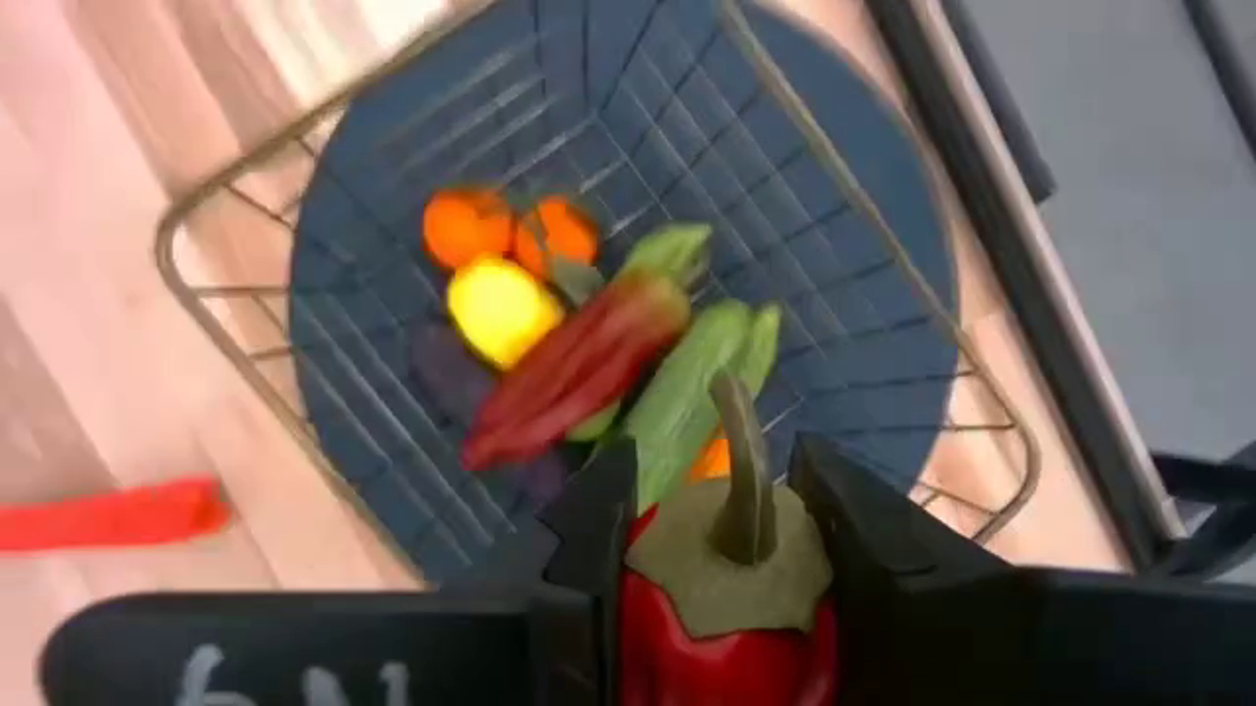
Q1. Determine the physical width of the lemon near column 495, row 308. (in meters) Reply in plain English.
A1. The lemon near column 495, row 308 has a width of 0.049 meters.

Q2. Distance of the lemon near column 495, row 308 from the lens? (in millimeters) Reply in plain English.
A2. The estimated depth of the lemon near column 495, row 308 from the camera is 296 millimeters.

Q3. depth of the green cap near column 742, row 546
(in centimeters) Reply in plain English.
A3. Relative to the camera, the green cap near column 742, row 546 sits at a depth of 7.9 centimeters.

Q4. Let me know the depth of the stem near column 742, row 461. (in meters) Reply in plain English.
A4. Seen from the camera, the stem near column 742, row 461 lies at a depth of 0.082 meters.

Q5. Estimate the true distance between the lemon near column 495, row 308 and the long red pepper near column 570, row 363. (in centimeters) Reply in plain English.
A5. distance from the lemon near column 495, row 308 to the long red pepper near column 570, row 363 is roughly 4.5 centimeters

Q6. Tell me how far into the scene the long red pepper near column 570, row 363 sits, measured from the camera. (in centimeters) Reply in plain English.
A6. The range from the camera to the long red pepper near column 570, row 363 is 28.8 centimeters.

